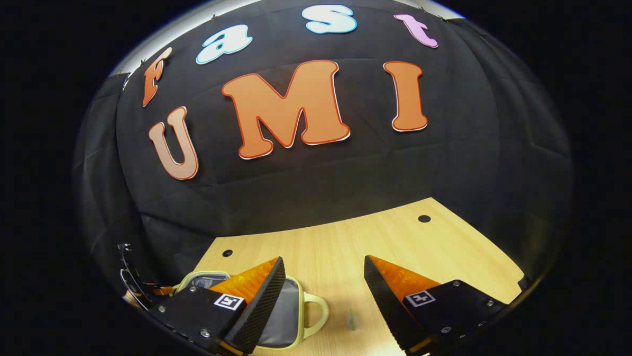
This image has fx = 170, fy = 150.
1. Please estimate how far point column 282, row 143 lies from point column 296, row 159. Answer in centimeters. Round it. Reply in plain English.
The straight-line distance between point column 282, row 143 and point column 296, row 159 is 7 centimeters.
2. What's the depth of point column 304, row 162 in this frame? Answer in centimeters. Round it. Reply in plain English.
In this image, the depth of point column 304, row 162 is roughly 54 centimeters.
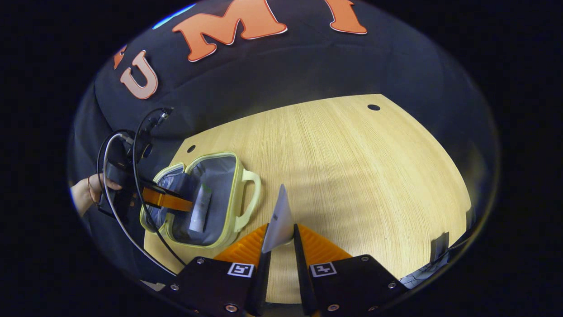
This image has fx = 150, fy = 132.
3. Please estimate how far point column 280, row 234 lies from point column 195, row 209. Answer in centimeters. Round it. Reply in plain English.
The straight-line distance between point column 280, row 234 and point column 195, row 209 is 32 centimeters.
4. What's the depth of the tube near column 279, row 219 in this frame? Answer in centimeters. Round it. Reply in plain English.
In this image, the depth of the tube near column 279, row 219 is roughly 11 centimeters.
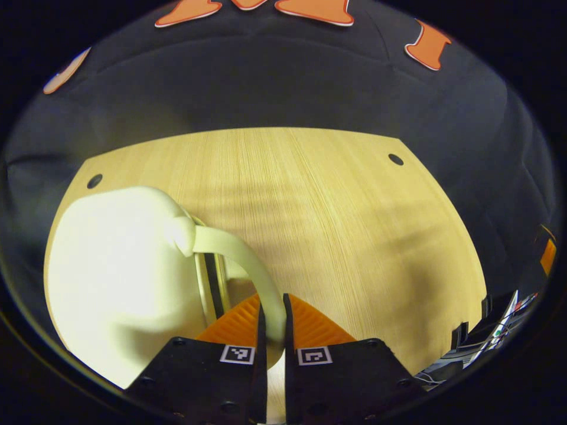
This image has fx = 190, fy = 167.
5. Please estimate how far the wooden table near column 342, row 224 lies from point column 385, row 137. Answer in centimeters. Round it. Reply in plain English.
The straight-line distance between the wooden table near column 342, row 224 and point column 385, row 137 is 50 centimeters.
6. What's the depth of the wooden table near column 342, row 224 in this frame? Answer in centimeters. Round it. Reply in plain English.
In this image, the depth of the wooden table near column 342, row 224 is roughly 36 centimeters.
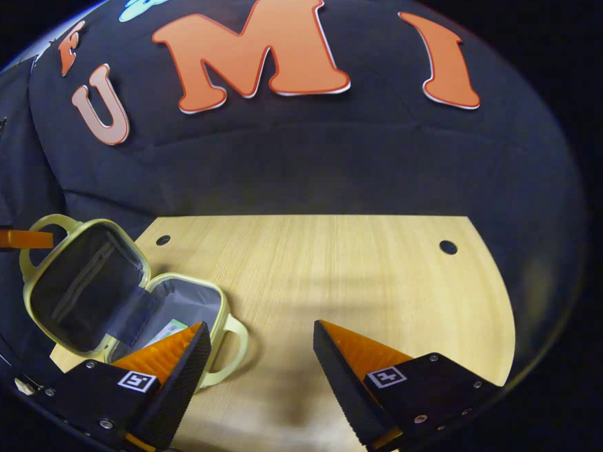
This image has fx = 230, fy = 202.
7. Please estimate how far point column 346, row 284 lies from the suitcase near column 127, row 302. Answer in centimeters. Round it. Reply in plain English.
The straight-line distance between point column 346, row 284 and the suitcase near column 127, row 302 is 46 centimeters.
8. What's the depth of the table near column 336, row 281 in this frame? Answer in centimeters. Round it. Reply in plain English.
In this image, the depth of the table near column 336, row 281 is roughly 44 centimeters.
